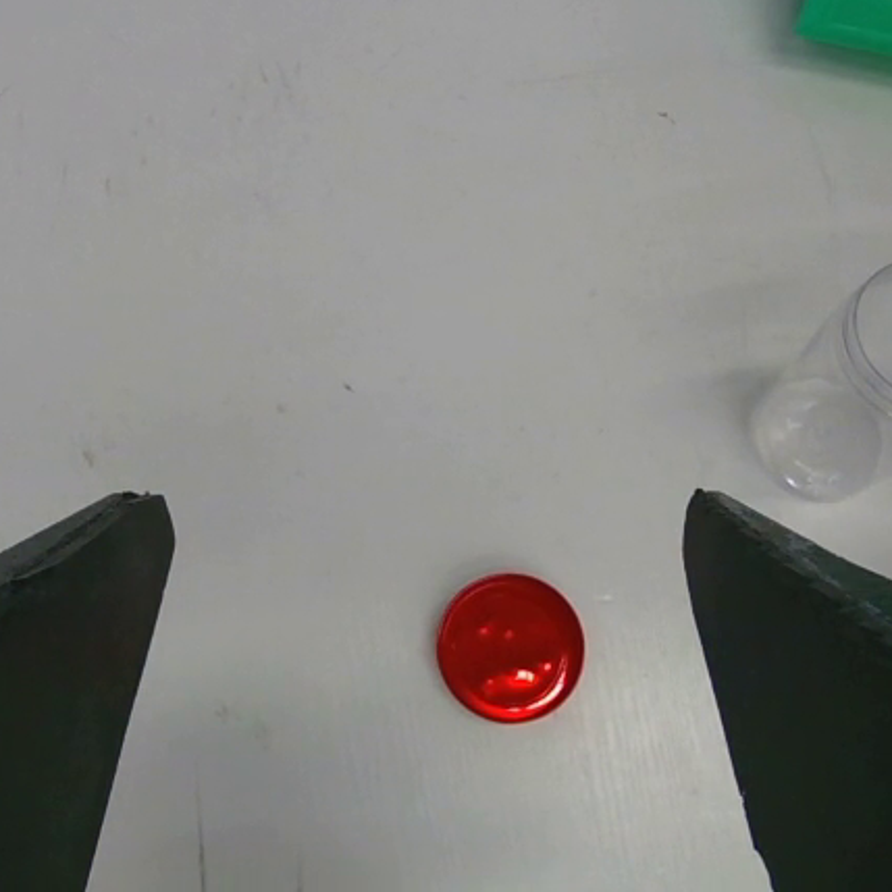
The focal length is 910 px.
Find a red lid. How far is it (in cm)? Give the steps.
Location: (512, 631)
Edge pixels: (510, 574), (510, 722)
Apparent size = 722 − 574 = 148 px
Physical size ≈ 6.2 cm
Depth = focal length × physical size ÷ apparent size = 910 × 6.2 ÷ 148 = 38.1 cm
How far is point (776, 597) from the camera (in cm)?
10.9
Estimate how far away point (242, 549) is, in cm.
42.3
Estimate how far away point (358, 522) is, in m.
0.425
